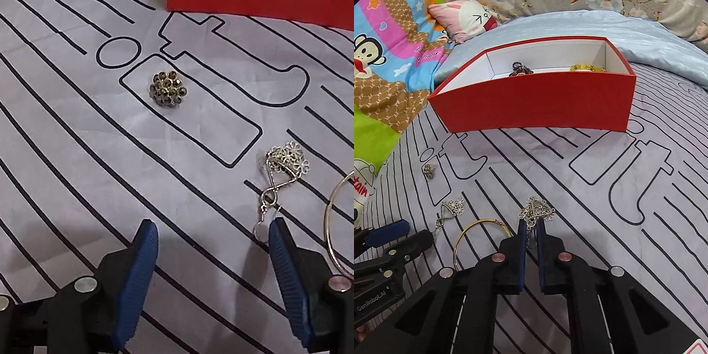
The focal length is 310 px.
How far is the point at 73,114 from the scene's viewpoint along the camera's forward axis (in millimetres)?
150

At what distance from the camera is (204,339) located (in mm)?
116

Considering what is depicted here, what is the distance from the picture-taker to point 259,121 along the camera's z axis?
0.492 feet

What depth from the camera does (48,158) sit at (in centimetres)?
14.1

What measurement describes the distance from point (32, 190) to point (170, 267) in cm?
7.3

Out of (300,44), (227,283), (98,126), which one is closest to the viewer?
(227,283)

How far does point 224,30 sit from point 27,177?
140 millimetres

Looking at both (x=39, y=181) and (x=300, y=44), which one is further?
(x=300, y=44)

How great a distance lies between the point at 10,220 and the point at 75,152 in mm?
46

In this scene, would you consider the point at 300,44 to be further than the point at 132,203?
Yes

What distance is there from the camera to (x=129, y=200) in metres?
0.136

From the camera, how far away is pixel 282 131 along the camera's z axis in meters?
0.148

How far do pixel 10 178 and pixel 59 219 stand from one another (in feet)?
0.113

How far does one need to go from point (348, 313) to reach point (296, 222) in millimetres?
72

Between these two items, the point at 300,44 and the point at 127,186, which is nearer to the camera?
the point at 127,186

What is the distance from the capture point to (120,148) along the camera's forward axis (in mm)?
144

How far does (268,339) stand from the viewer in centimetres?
11.5

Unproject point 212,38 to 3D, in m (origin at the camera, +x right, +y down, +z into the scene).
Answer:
(0.020, -0.082, 0.169)

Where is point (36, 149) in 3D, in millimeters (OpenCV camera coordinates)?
(-71, -12, 143)

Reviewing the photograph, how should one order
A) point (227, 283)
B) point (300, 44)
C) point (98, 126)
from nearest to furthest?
1. point (227, 283)
2. point (98, 126)
3. point (300, 44)

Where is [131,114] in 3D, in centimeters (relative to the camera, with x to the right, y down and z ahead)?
(-2.3, -3.1, 15.1)

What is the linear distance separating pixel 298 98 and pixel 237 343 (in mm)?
127

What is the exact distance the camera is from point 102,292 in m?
0.080
